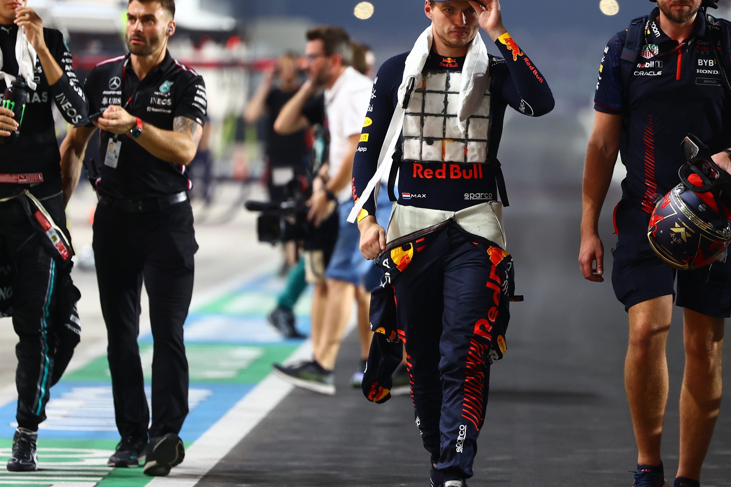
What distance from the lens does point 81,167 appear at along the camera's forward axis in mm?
12744

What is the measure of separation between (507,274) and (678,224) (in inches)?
35.7

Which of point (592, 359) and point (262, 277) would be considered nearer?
point (592, 359)

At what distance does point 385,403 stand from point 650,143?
615cm

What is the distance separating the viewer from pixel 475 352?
10.7m

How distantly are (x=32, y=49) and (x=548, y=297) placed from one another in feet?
53.2

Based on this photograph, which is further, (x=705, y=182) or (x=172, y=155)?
(x=172, y=155)

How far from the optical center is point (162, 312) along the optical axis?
12.4m

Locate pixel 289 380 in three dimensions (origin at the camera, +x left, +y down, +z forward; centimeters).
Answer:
(44, 79, 1732)

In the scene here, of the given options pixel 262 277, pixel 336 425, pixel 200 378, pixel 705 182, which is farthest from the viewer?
pixel 262 277

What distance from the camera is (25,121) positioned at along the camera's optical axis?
12259 mm

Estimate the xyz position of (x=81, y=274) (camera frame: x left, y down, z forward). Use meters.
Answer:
(2.86, 0.31, 30.14)

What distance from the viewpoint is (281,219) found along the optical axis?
19.2 m

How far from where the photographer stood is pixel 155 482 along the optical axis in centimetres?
1208

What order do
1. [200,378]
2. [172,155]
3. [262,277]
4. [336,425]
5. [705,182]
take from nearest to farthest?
[705,182], [172,155], [336,425], [200,378], [262,277]

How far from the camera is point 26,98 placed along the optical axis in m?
12.2

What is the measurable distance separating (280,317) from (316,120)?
3926 millimetres

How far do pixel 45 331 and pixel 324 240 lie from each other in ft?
18.3

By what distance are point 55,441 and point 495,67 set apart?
384 cm

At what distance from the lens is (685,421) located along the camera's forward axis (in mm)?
11002

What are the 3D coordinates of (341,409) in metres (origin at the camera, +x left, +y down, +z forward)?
(0.13, 0.89, 16.10)

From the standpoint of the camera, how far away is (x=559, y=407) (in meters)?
16.3

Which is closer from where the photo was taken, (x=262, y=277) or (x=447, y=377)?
(x=447, y=377)
